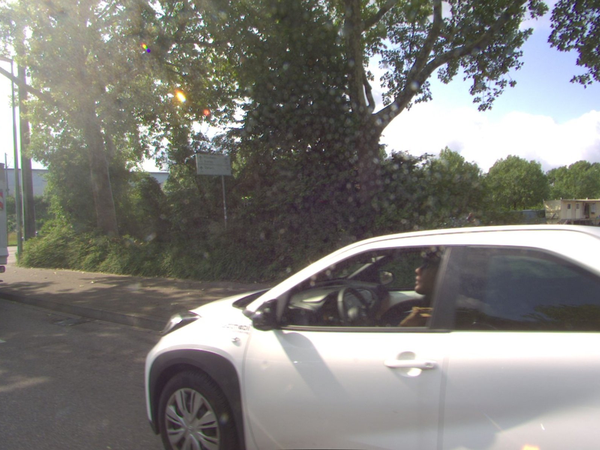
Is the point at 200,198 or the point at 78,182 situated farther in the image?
the point at 78,182

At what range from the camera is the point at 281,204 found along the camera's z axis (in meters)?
9.45

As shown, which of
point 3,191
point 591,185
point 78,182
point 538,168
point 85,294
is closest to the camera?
point 85,294

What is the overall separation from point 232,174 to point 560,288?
1120cm

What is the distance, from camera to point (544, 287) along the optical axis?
2.52 m

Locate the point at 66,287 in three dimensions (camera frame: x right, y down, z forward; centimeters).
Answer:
(-587, 153, 958)

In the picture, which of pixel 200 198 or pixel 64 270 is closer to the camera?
pixel 200 198

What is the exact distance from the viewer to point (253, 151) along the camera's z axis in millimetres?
10329

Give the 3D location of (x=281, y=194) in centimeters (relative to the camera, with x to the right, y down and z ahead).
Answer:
(-45, -76, 947)

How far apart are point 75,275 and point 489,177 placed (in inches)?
1947

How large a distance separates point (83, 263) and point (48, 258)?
9.54 feet

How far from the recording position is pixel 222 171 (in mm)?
10206

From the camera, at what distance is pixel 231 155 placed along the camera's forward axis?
12024 mm

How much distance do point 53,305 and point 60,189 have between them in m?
11.8

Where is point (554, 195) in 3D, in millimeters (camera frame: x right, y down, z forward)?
(38407, -4266, 53490)

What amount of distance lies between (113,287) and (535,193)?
48.8 metres

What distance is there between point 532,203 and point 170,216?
49.9 metres

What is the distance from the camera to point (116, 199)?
1938 centimetres

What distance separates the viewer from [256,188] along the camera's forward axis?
10.9 meters

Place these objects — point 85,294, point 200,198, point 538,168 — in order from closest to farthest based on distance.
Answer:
point 85,294, point 200,198, point 538,168

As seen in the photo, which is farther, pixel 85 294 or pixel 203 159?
pixel 203 159

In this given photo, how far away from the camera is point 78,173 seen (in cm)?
1693

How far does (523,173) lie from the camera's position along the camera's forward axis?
4446 cm
